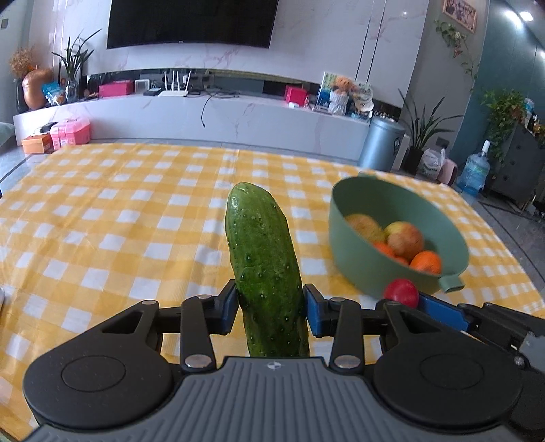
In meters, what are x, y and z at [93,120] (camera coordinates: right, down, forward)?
(-1.316, -0.779, 1.391)

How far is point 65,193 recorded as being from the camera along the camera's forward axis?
0.322 metres

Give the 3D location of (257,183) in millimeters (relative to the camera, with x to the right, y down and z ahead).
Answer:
(-28, -75, 434)

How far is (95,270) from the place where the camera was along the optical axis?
231 millimetres

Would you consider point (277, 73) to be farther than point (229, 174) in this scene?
Yes

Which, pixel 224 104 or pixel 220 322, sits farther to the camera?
pixel 224 104

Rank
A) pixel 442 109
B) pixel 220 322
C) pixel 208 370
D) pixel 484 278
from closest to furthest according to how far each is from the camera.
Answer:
pixel 208 370
pixel 220 322
pixel 484 278
pixel 442 109

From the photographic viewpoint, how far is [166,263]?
26.2 cm

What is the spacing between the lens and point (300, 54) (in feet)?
4.965

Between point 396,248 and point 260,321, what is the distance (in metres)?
0.214

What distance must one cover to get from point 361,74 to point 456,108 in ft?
3.561

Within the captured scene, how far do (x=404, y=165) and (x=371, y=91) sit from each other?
0.664 meters

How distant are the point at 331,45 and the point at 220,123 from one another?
3.300 feet

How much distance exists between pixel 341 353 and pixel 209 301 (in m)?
0.060

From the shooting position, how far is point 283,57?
1.521 m

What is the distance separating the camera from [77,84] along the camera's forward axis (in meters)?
1.321

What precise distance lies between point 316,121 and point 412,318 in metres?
1.725

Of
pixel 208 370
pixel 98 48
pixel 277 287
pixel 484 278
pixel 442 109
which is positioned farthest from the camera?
pixel 442 109

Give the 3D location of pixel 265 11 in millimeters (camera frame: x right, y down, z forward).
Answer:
(-56, -1426, 1219)

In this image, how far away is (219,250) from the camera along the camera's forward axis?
0.295 m

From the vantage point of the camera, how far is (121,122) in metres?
1.439

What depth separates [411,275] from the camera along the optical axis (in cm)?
20.5
